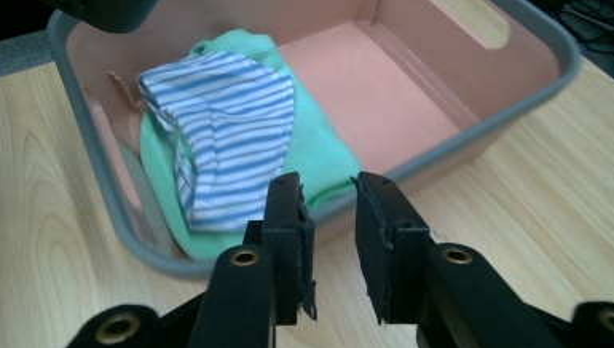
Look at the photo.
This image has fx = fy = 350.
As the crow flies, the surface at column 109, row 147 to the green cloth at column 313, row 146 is 12.1 centimetres.
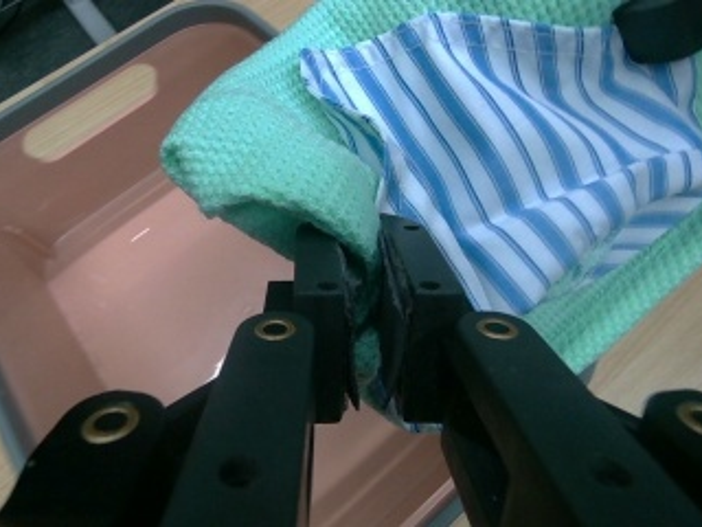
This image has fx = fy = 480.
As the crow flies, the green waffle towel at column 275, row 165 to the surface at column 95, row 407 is 5.3 centimetres.
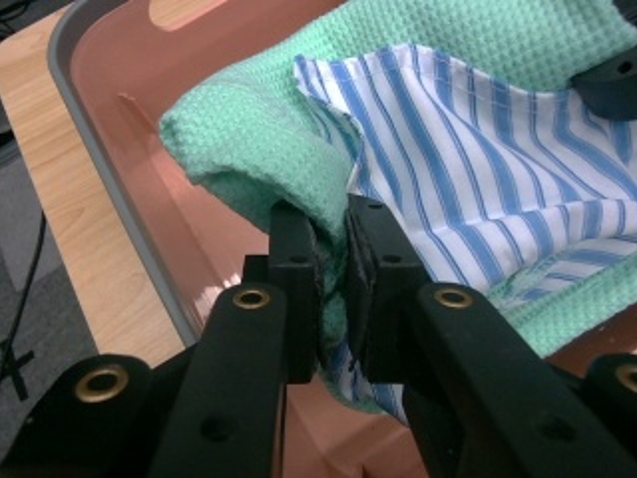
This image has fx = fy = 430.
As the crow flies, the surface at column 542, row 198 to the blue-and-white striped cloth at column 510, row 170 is 1.2 centimetres.
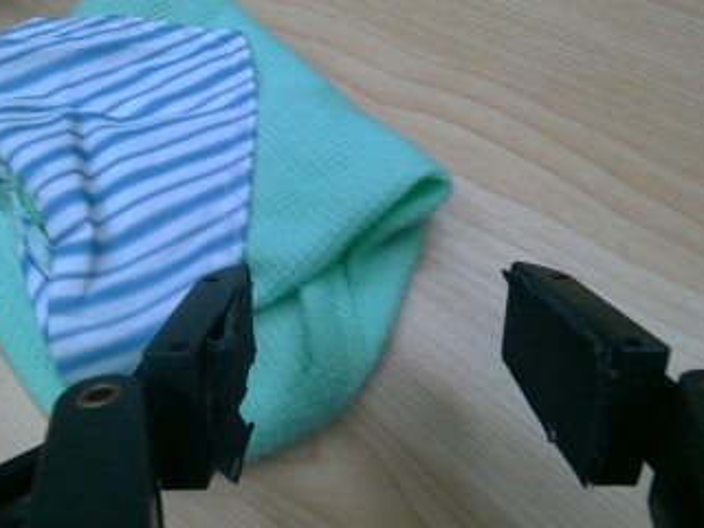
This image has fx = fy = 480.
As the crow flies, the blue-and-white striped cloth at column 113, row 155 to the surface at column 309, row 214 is 6.5 centimetres.
